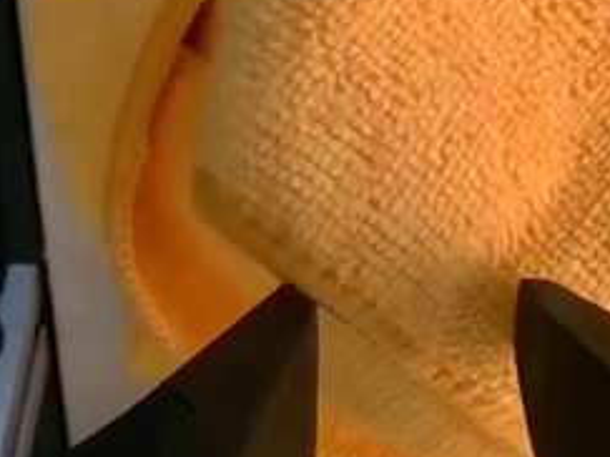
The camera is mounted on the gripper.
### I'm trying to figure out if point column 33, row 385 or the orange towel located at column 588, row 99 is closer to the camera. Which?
orange towel located at column 588, row 99

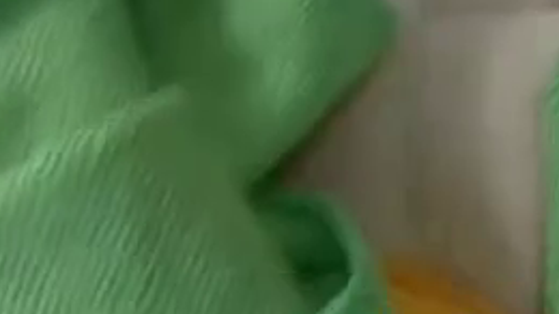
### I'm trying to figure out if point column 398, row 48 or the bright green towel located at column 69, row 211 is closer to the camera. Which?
bright green towel located at column 69, row 211

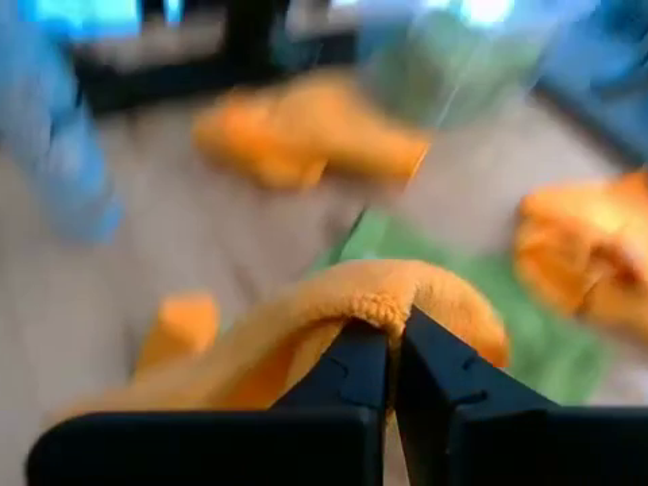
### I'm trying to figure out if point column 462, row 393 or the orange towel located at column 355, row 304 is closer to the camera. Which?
point column 462, row 393

